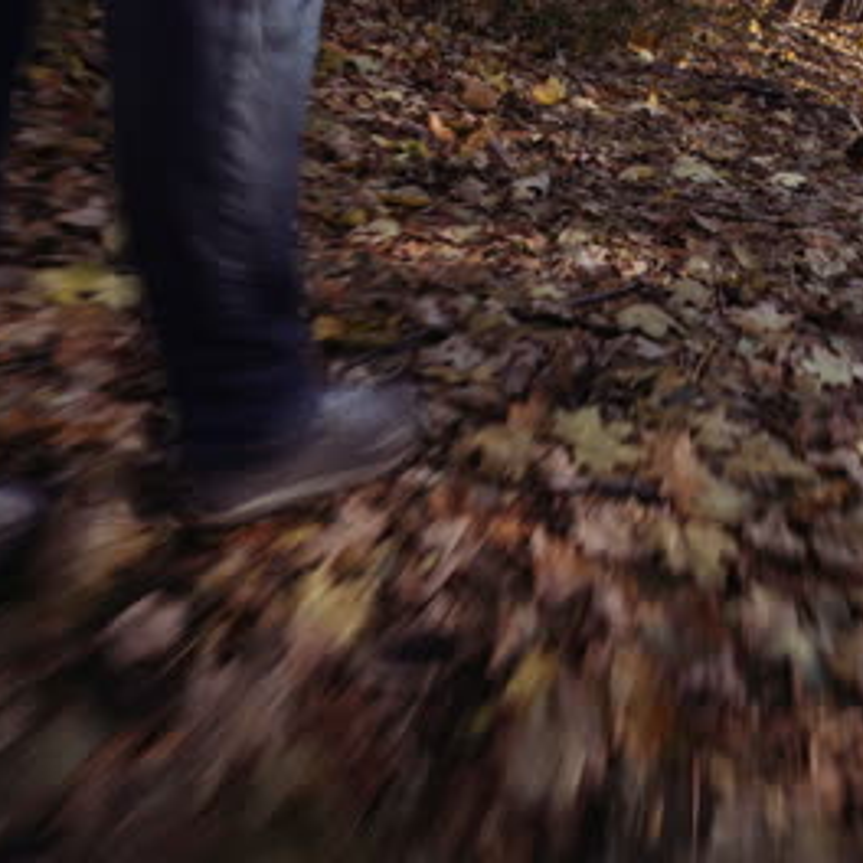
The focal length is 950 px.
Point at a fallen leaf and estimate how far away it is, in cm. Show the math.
Position in the image: (89, 286)
Edge pixels: (34, 279), (138, 292)
Size in the image = √((138 - 34)² + (292 - 279)²) = 105 px
Actual size ≈ 13.0 cm
Distance from the camera = focal length · actual size / size in the image = 950 · 13.0 / 105 = 117.6 cm
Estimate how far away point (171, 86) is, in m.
0.605
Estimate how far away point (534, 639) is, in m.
0.692
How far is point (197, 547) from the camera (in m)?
0.759
